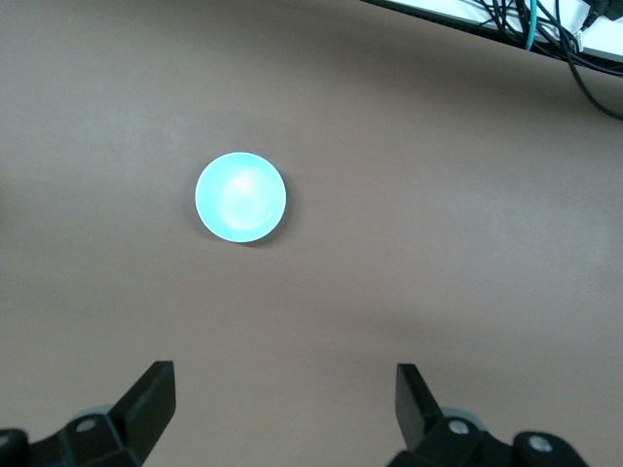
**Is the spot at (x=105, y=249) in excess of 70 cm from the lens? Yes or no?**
No

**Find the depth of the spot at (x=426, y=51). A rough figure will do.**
Around 55 cm

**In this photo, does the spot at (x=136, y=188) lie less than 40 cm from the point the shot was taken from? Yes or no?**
No

